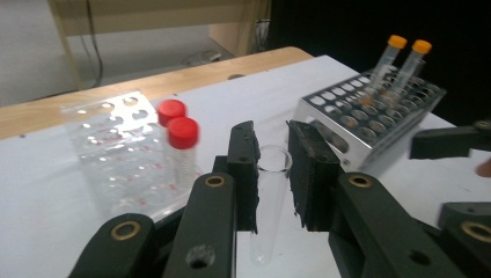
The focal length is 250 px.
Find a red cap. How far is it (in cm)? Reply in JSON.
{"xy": [183, 129], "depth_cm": 16.0}
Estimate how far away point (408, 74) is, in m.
0.39
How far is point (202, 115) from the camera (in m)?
0.37
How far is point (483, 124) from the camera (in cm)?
17.9
